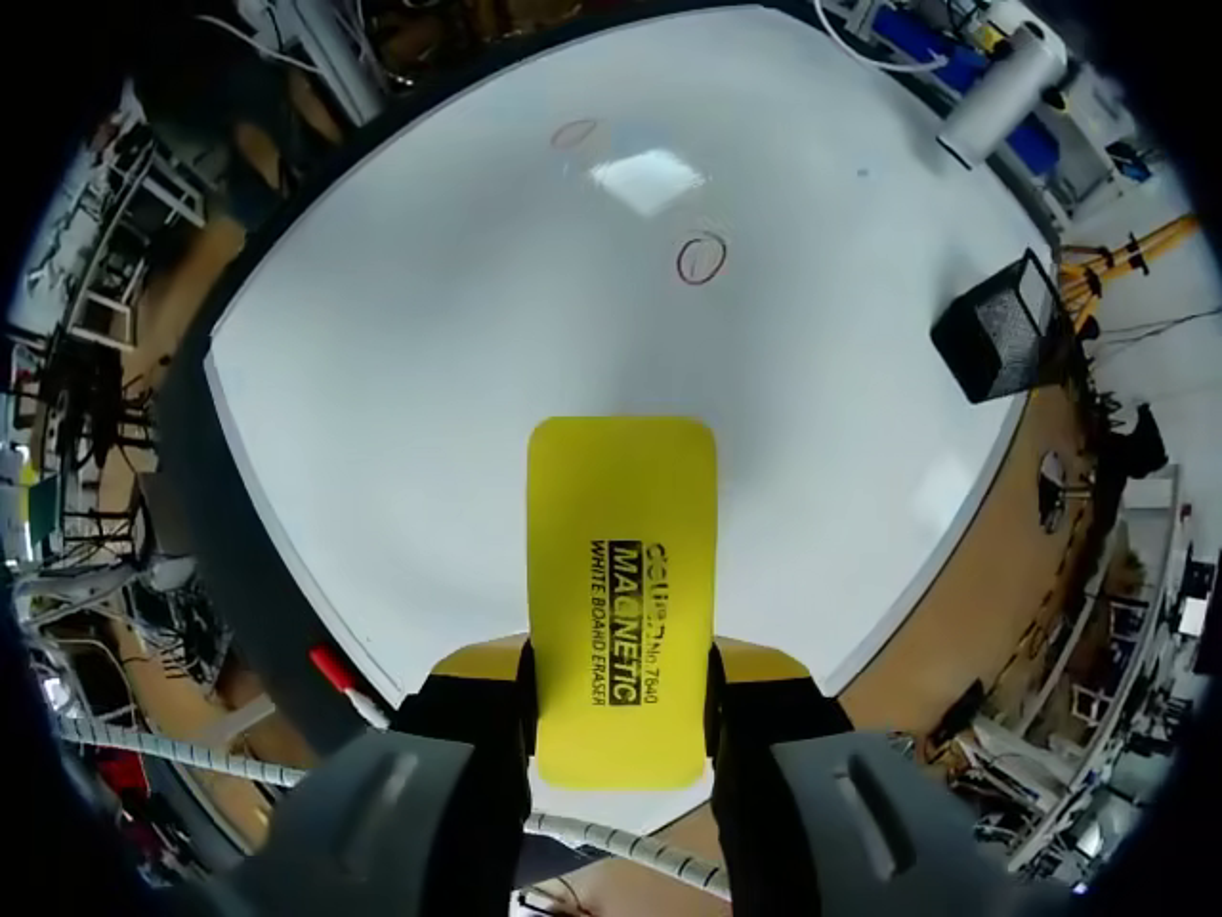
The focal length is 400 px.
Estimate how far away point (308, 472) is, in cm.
22.0
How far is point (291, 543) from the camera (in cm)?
21.6
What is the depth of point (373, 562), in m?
0.22
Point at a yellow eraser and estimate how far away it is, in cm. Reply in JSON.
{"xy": [621, 488], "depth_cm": 9.9}
